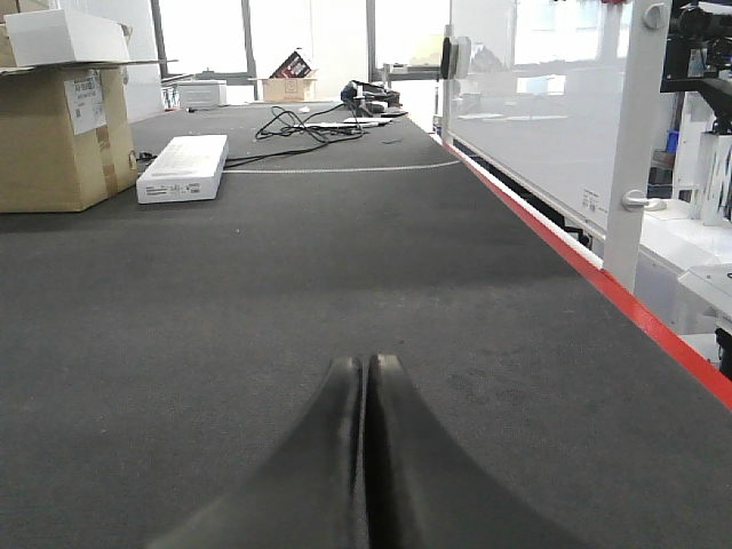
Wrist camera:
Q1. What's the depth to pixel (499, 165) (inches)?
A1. About 46.3 inches.

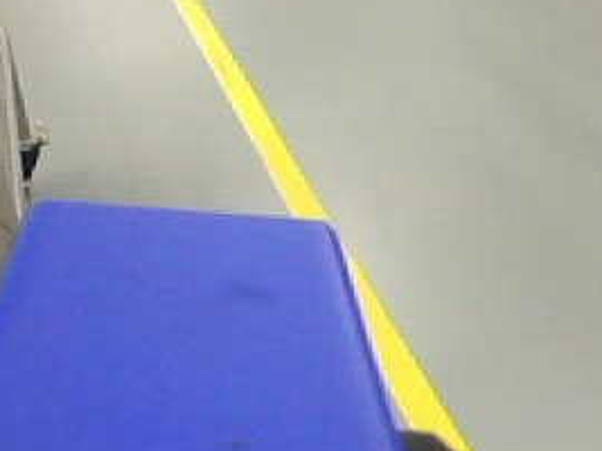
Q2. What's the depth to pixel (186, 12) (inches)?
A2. About 99.6 inches.

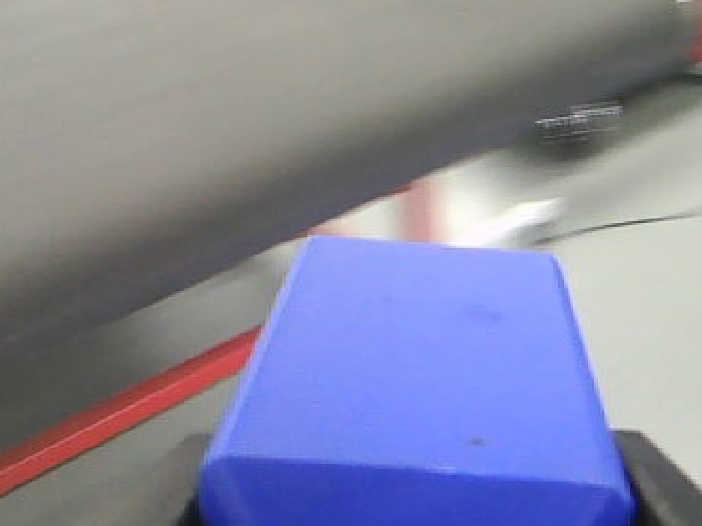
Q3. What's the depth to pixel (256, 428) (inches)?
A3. About 4.0 inches.

